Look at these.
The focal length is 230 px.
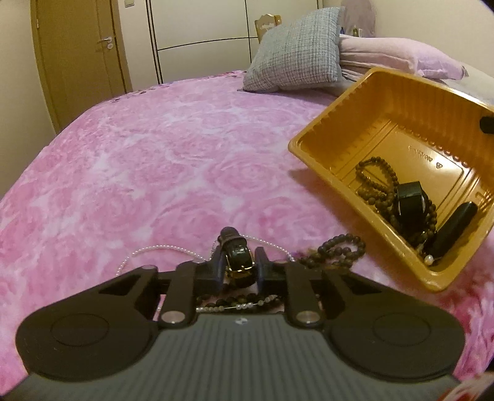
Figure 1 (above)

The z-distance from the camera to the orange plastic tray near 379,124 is 30 cm.
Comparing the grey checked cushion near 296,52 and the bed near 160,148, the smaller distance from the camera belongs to the bed.
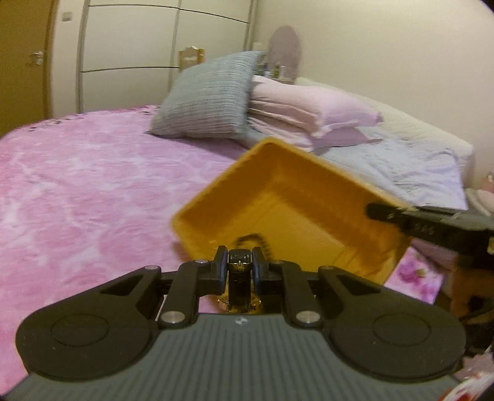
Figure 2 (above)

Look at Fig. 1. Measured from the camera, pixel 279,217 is 24 cm away.
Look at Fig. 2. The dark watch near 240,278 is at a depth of 12 cm.
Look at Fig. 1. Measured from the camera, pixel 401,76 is 23 cm away.
